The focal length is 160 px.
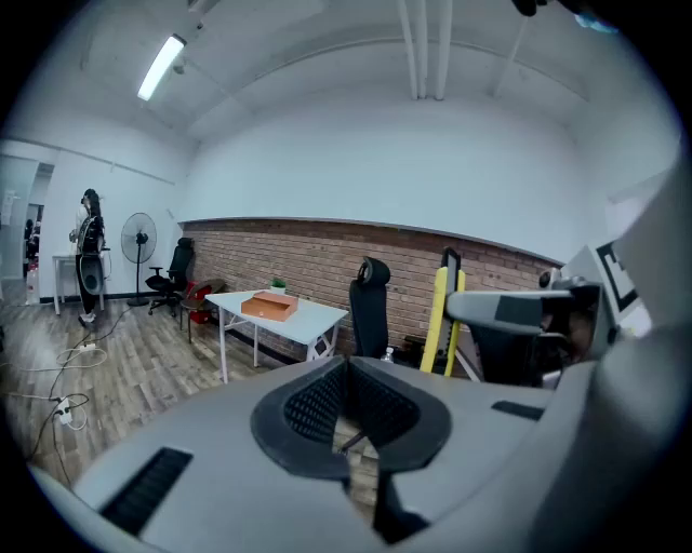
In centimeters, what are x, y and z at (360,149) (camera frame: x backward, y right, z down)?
(-121.0, 12.1, -110.4)

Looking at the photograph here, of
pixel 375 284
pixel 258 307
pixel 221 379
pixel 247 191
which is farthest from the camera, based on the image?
pixel 247 191

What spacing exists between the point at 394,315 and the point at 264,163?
206.4 centimetres

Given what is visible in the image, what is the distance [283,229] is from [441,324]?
1680 millimetres

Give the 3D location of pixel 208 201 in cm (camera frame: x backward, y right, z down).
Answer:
(-179.8, -197.3, -107.0)

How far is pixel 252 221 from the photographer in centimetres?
169.4

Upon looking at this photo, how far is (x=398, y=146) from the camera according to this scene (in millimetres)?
1122

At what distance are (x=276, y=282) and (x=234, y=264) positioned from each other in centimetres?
109.3

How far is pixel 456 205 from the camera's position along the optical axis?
3.346ft

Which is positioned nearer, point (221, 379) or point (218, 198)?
point (221, 379)

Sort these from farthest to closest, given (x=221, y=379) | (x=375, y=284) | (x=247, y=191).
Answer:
(x=247, y=191), (x=221, y=379), (x=375, y=284)

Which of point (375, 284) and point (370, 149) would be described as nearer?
point (375, 284)

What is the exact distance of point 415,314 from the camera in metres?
1.229

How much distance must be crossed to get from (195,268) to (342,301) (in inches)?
98.84

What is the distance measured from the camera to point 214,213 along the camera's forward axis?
1.732 meters

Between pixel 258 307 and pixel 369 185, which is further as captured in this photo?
pixel 369 185

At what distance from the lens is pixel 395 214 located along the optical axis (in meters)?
1.146

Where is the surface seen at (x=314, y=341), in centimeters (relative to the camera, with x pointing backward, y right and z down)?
(-76.1, -16.0, 32.2)

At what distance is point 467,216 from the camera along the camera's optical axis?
1.001 meters

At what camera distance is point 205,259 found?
6.479ft

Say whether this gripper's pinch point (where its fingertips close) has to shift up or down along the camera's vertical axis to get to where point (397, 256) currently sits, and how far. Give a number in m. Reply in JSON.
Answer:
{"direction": "up", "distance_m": 0.212}

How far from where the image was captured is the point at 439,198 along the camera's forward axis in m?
1.054

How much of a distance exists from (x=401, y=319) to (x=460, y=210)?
954 millimetres

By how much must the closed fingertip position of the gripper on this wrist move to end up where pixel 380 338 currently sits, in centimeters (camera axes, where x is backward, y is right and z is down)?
(-89.5, 20.7, 35.0)

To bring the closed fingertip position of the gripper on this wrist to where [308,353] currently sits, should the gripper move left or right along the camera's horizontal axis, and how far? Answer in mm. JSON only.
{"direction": "left", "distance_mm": 199}

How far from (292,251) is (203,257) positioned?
1.689 metres

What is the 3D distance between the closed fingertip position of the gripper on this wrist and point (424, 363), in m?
0.073
